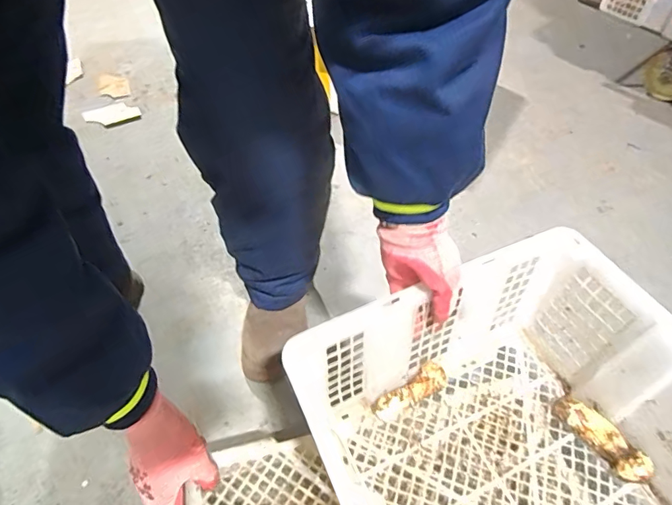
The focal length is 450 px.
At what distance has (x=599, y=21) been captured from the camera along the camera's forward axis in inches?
54.53

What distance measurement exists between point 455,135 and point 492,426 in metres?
0.370

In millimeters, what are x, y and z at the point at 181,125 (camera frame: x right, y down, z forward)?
(-171, -141, 500)

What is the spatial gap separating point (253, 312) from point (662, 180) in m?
0.924

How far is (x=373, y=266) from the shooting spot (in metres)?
0.886

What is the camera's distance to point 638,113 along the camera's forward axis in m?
1.157

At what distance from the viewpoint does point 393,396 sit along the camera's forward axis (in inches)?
20.24

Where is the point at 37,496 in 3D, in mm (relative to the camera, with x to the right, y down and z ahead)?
(-426, 349, 643)

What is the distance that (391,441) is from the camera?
511 millimetres

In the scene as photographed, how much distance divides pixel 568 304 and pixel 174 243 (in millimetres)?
732

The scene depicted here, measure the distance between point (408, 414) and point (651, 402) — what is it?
252 millimetres

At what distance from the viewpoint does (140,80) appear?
4.245 ft

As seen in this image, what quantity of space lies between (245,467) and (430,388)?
230mm

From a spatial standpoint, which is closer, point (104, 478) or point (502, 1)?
point (502, 1)

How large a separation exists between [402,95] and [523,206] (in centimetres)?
76.2

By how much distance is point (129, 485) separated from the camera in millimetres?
645

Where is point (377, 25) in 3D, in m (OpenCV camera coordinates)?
(0.026, -0.143, 0.283)

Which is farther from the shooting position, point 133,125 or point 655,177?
point 133,125

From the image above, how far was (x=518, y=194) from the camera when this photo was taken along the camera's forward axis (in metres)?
0.982

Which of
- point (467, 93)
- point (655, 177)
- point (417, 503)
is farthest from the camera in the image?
point (655, 177)

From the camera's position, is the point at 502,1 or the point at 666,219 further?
the point at 666,219

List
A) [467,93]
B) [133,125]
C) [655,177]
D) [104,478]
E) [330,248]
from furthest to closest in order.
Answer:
[133,125] > [655,177] > [330,248] > [104,478] > [467,93]

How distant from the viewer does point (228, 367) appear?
759 mm
